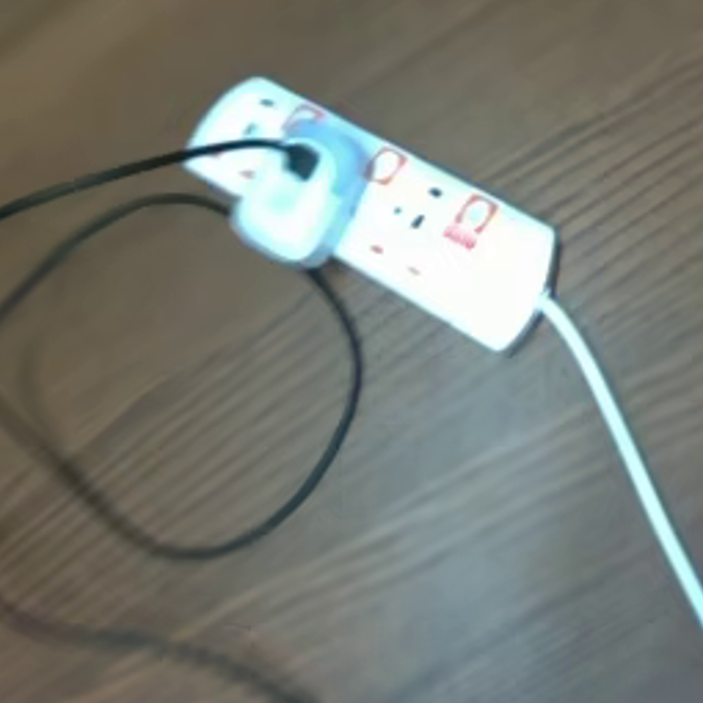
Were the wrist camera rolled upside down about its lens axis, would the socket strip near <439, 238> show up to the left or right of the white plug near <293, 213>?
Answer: Left.
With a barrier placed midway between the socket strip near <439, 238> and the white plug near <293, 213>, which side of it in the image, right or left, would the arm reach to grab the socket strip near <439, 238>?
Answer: Right.
